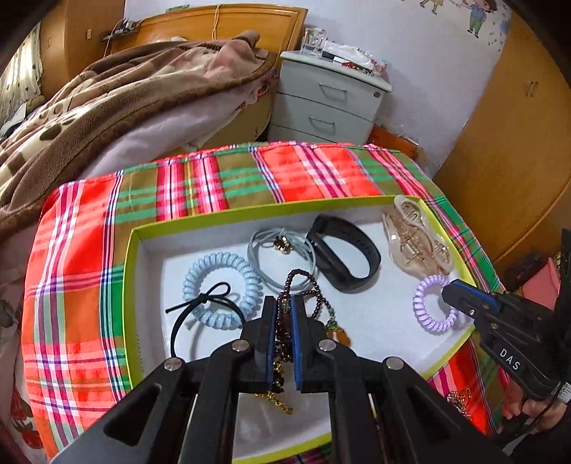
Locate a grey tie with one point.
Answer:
[278, 257]

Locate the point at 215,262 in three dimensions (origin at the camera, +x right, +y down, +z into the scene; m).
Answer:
(-0.048, 0.012, 0.152)

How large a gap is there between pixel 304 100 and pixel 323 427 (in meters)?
0.862

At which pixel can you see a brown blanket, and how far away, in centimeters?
[125, 100], 27.9 centimeters

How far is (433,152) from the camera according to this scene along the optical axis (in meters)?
1.029

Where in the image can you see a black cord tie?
(204, 297)

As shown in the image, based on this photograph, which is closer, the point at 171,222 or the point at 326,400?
the point at 326,400

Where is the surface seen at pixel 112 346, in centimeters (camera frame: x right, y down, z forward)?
(-11.5, 6.9, 10.4)

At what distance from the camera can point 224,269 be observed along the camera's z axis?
0.153 meters

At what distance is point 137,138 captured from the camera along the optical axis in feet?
0.964

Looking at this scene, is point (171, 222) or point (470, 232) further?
point (470, 232)

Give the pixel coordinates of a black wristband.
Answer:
[343, 253]

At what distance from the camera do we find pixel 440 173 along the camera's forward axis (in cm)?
107.0

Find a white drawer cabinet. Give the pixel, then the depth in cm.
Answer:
(328,100), 65.2 cm

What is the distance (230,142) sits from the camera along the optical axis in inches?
23.29

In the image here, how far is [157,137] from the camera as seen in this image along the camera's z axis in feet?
1.071

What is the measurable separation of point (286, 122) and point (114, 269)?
810mm

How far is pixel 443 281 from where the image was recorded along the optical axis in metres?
0.164

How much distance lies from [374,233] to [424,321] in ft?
0.323

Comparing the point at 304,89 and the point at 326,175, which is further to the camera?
the point at 304,89

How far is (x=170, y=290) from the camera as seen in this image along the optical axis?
0.452ft

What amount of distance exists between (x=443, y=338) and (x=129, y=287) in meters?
0.255

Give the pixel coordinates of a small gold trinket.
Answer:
(459, 400)
